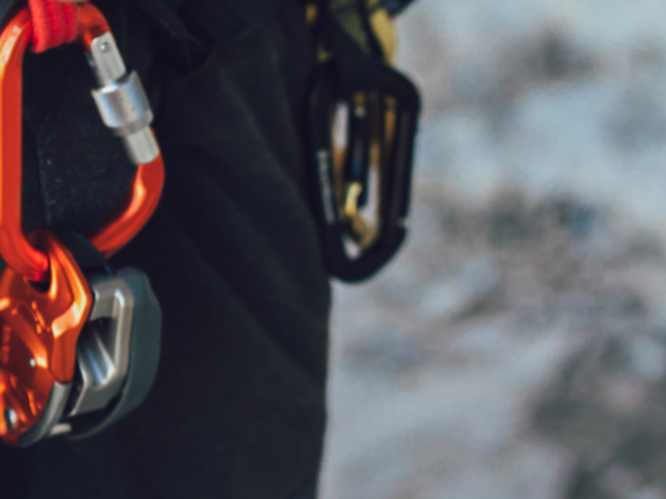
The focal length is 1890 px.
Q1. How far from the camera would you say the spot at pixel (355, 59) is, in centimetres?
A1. 101.1 centimetres

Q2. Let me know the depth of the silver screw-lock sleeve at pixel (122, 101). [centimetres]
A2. 80.1 centimetres

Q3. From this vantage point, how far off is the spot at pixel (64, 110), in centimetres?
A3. 83.7 centimetres

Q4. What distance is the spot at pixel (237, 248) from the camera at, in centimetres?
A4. 94.8 centimetres

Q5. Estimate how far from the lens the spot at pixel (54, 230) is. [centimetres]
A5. 82.8 centimetres

